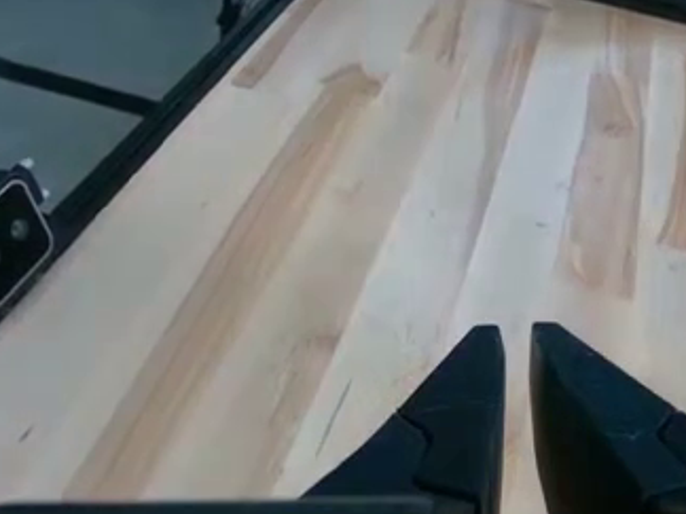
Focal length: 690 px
i need the depth for point (416, 271)
Answer in a sentence.
Answer: That's 0.350 m.
i need the depth for point (428, 113)
Answer in a sentence.
Answer: That's 0.443 m.
i need the depth for point (488, 364)
Answer in a sentence.
Answer: That's 0.089 m.
i need the depth for point (432, 60)
Answer in a sentence.
Answer: That's 0.484 m.
